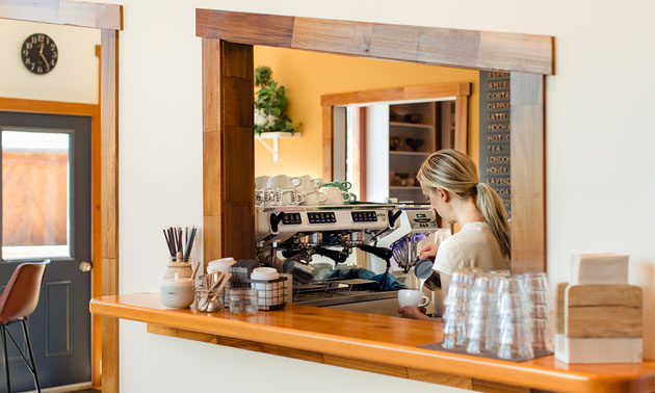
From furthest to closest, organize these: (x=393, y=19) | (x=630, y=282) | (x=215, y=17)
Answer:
(x=215, y=17) → (x=393, y=19) → (x=630, y=282)

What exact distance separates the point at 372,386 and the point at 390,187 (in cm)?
485

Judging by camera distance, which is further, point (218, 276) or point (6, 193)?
point (6, 193)

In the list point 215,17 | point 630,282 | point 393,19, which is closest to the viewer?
point 630,282

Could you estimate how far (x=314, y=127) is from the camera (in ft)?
22.9

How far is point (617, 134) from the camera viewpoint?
2133 millimetres

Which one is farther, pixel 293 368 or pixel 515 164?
pixel 293 368

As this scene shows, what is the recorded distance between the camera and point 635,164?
210 centimetres

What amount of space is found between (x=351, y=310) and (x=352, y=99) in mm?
3477

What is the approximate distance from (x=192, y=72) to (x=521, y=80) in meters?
1.45

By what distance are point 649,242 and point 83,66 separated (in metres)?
5.30

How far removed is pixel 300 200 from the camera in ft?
11.5

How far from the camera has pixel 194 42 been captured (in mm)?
3205

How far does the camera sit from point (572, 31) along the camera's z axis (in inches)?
86.9

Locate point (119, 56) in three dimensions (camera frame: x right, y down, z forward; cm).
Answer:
(-91, -61, 348)

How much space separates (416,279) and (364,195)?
3245mm

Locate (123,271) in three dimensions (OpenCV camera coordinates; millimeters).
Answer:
(-893, 329, 3492)

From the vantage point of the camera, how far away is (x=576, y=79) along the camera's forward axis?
2.20 meters

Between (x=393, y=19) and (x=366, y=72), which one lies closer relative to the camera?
(x=393, y=19)

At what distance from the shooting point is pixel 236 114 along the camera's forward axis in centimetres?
316

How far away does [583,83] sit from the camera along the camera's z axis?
2189 mm

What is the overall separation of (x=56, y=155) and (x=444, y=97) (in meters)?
3.07

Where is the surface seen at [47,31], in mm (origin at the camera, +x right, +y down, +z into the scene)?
(-2184, -1284, 6227)
